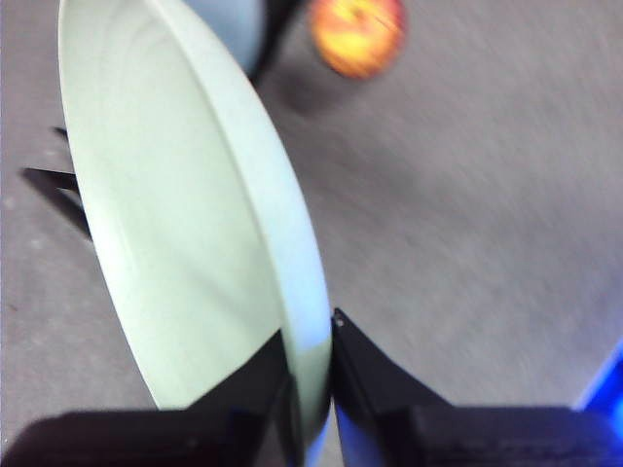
(1) What's the camera depth reading for the point at (13, 186)? (in inches) Round it.
Solution: It's about 21 in away.
(2) Distance, the point at (402, 79) to the point at (31, 199)? (in inches) Round it.
Solution: It's about 17 in.
(3) Is the point at (250, 107) further away from the camera than the point at (18, 237)?
Solution: no
(4) which is deeper the point at (31, 199) or the point at (376, 182)
Solution: the point at (31, 199)
(5) distance camera the point at (311, 316)
(in inches) Round it.
Solution: About 4 in from the camera.
(6) How far does the camera sit from the point at (402, 79)? (in inches) Round it.
Solution: It's roughly 14 in from the lens.
